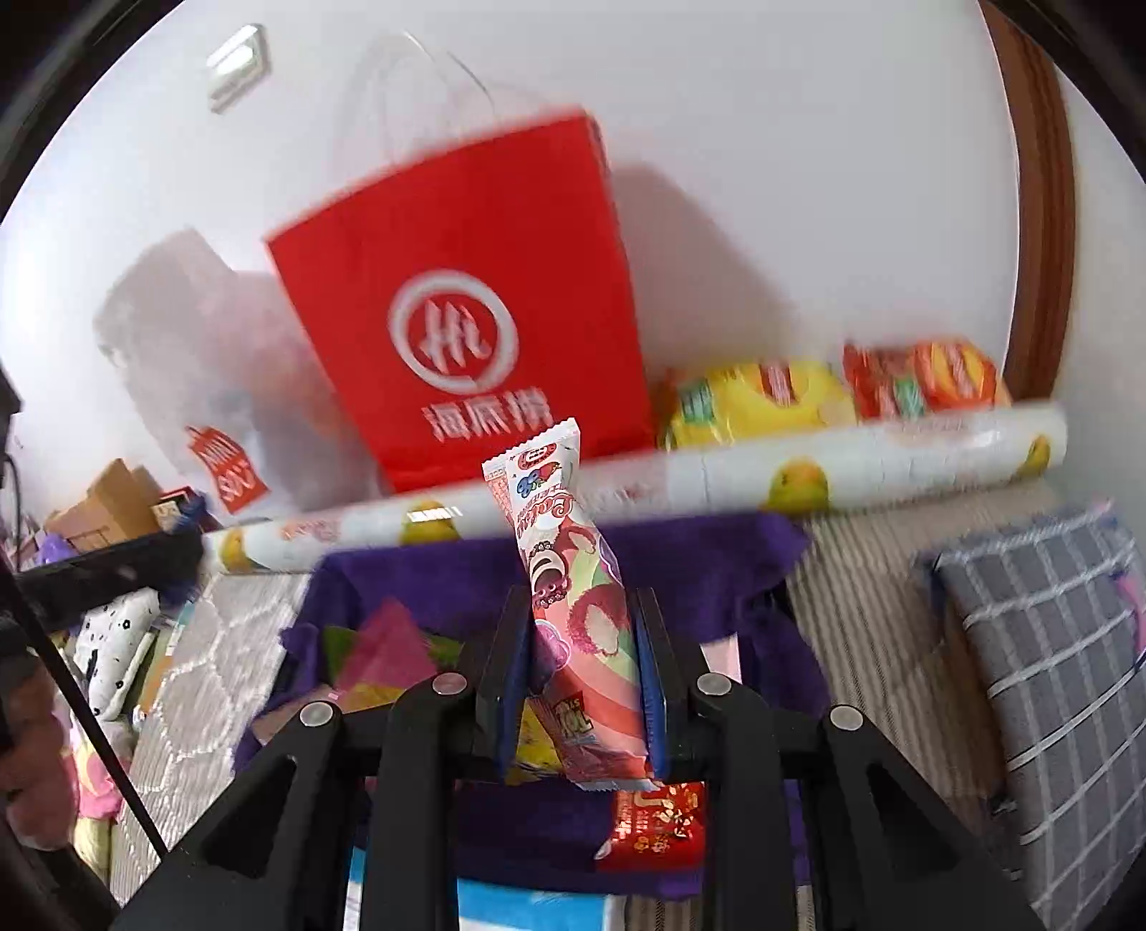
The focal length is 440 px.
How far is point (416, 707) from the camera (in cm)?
7.0
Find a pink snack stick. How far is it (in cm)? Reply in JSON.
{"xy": [582, 680], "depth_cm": 9.2}
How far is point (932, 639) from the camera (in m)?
0.191
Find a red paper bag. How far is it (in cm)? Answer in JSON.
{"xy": [463, 296], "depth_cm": 23.9}
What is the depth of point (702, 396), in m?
0.326
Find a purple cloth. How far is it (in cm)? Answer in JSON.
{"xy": [710, 570], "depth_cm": 24.7}
